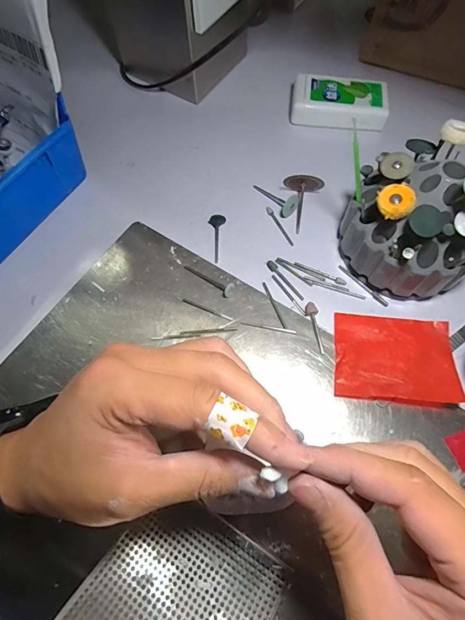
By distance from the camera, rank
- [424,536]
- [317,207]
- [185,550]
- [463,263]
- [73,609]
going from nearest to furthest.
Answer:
1. [424,536]
2. [73,609]
3. [185,550]
4. [463,263]
5. [317,207]

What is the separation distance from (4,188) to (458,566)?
331mm

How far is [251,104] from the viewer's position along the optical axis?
388 millimetres

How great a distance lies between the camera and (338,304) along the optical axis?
11.47 inches

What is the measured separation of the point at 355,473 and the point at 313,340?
14.1 cm

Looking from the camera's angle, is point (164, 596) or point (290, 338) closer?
point (164, 596)

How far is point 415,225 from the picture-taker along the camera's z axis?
0.759 ft

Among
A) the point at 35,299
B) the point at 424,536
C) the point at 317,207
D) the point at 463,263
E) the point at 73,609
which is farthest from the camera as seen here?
the point at 317,207

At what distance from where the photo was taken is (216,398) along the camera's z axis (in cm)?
14.8

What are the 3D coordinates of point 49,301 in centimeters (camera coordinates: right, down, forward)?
(-14.8, -0.7, 29.4)

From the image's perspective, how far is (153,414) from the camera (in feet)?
0.482

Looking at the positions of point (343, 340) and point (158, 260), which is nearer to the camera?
point (343, 340)

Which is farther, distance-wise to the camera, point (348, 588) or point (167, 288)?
point (167, 288)

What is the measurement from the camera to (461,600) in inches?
4.87

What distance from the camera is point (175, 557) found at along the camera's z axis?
0.214 m

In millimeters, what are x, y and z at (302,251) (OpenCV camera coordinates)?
(60, -50, 311)

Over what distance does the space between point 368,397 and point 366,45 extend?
1.243 feet

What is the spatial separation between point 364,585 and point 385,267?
7.64 inches

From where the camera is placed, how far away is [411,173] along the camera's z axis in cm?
24.6

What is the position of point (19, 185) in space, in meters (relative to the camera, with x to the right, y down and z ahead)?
(-0.162, -0.094, 0.275)

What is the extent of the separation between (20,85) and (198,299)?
8.69 inches

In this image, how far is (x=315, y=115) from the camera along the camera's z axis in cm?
35.1

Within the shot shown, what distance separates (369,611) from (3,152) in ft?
1.267
